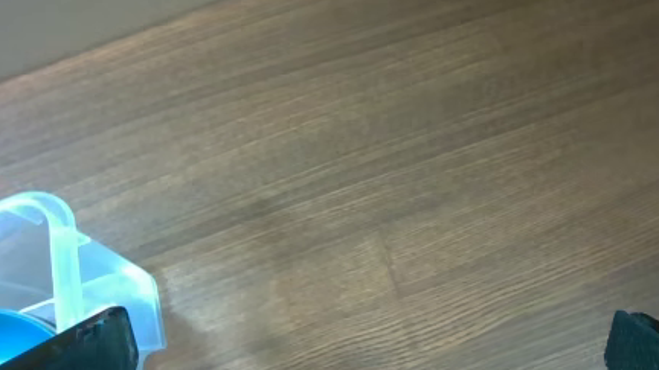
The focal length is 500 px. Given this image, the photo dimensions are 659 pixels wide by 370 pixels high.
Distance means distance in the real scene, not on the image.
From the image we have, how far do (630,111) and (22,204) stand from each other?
44.4cm

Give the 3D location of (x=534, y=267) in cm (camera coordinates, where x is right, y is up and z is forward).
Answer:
(15.6, -6.3, 36.5)

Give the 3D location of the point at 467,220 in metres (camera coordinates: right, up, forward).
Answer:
(0.110, -0.028, 0.386)

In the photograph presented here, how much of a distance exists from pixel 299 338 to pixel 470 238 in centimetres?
15.0

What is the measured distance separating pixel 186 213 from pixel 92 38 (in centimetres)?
21.4

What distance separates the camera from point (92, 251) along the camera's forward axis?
1.087ft

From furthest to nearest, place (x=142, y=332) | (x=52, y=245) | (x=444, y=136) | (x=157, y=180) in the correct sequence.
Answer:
(x=157, y=180) > (x=444, y=136) > (x=142, y=332) > (x=52, y=245)

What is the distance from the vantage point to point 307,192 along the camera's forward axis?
1.376 ft

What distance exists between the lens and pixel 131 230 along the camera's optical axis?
0.436 m

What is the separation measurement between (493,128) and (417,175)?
78mm

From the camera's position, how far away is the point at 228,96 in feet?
1.527

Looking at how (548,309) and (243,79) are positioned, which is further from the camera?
(243,79)

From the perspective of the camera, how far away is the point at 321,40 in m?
0.470

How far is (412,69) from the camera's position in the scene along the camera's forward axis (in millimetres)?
441

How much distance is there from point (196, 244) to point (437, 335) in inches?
8.07

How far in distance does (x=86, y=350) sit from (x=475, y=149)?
36.3 cm

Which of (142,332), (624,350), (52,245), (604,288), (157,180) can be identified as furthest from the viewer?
(157,180)

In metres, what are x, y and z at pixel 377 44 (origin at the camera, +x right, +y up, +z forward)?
(0.046, 0.132, 0.457)

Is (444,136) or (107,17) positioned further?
(107,17)

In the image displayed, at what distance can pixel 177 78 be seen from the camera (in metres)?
0.482

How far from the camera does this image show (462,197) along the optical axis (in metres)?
0.393

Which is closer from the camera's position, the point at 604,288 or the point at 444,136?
the point at 604,288

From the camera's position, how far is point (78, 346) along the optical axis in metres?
0.083
